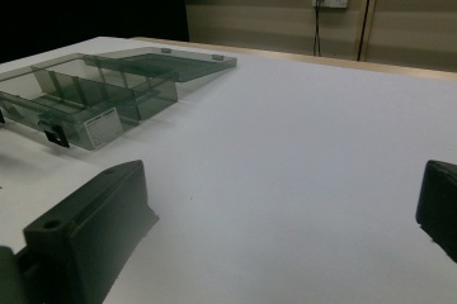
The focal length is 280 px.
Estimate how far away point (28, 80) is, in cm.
36.0
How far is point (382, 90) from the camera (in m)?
0.346
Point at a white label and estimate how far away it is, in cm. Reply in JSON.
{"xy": [102, 126], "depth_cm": 26.1}
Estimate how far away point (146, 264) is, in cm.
16.5
